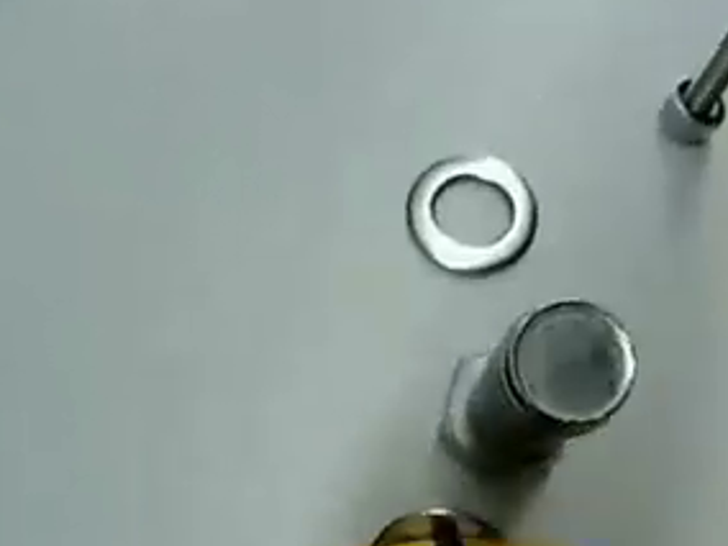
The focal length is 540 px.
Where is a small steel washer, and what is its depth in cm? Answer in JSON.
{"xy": [452, 255], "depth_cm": 15.1}
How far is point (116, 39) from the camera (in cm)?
17.9
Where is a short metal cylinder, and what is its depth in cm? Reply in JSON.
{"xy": [554, 380], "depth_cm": 7.4}
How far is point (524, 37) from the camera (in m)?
0.179
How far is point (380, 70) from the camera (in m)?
0.172
